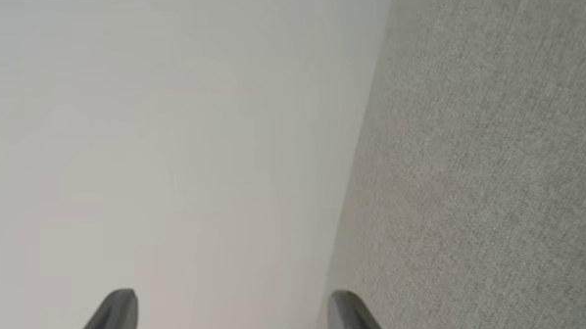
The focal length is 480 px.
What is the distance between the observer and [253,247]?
678mm

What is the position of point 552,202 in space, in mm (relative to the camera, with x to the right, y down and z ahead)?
(90, 14, 183)

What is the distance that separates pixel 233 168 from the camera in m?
0.630

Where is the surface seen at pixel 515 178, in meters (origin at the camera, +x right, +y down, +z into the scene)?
(0.085, 0.006, 0.202)

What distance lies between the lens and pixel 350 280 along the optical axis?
375 millimetres

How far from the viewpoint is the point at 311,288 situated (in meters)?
0.715

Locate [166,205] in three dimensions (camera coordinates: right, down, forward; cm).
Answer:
(-16.7, 5.4, 63.3)

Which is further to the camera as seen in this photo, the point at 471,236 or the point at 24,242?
the point at 24,242

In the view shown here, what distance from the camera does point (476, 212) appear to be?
223 millimetres

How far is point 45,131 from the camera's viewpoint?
0.570m

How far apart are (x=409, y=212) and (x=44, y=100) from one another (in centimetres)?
46.2

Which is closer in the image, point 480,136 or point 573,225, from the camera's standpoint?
point 573,225

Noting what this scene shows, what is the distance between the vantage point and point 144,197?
0.624m

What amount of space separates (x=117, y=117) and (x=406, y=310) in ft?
1.426

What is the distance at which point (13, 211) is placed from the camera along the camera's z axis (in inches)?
23.56

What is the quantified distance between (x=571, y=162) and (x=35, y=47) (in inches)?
21.22

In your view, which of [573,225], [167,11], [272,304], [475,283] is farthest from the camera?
[272,304]

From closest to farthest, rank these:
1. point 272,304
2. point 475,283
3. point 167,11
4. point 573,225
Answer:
point 573,225
point 475,283
point 167,11
point 272,304

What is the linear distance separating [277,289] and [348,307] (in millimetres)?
633

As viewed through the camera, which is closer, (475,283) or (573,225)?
(573,225)

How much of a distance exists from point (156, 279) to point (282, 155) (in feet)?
0.840

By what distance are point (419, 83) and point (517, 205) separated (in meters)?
0.113

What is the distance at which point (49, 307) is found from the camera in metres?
0.663
